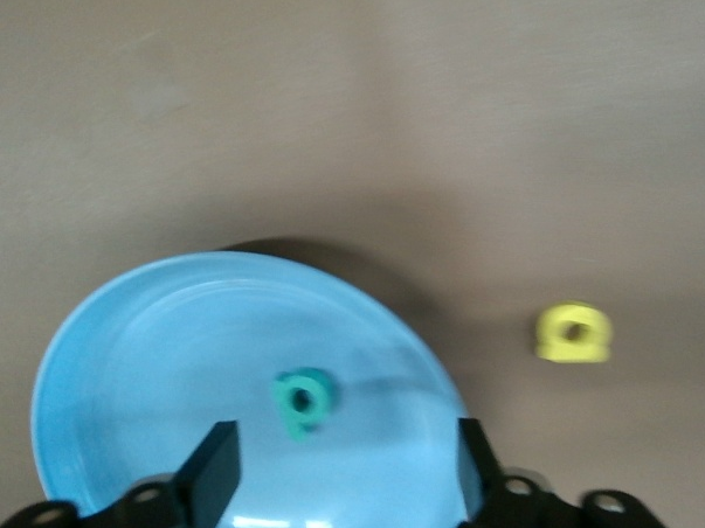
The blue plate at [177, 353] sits 3.7 inches from the gripper's fingertips.
